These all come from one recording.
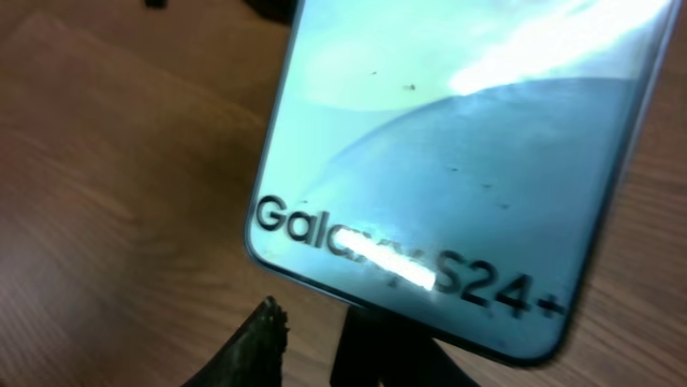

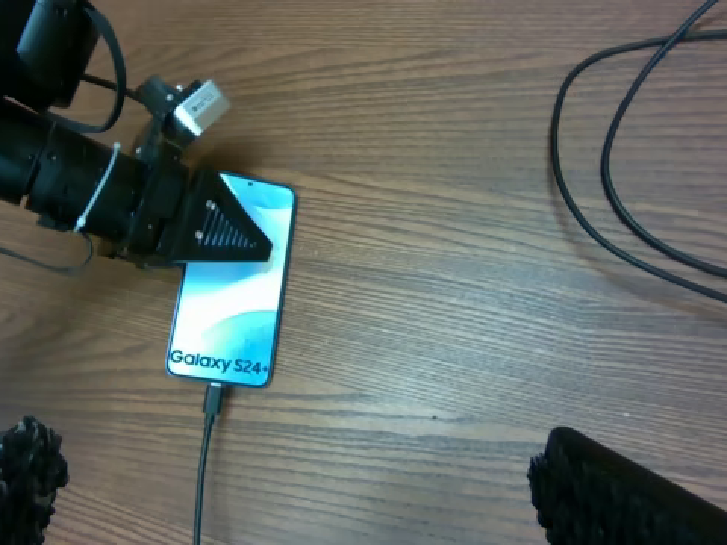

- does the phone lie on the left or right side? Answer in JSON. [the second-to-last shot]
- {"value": "right"}
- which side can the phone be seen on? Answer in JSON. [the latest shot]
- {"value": "left"}
